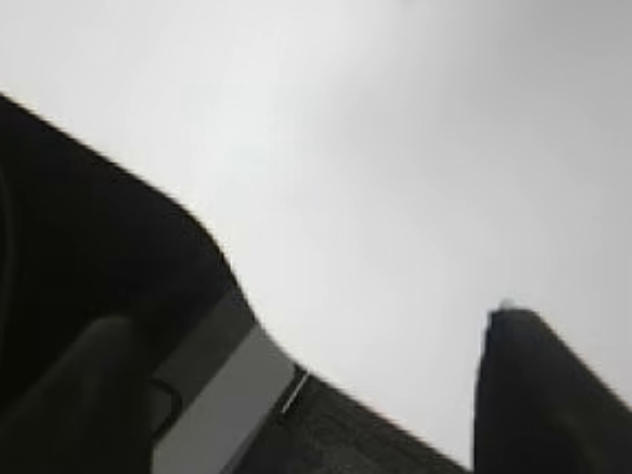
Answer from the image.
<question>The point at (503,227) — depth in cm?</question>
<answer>Approximately 30.6 centimetres</answer>
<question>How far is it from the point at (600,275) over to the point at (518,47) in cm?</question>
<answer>Approximately 6.9 centimetres</answer>
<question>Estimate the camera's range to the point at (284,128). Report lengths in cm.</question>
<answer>Approximately 31.1 centimetres</answer>
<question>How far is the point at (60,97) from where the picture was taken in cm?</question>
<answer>Approximately 32.1 centimetres</answer>
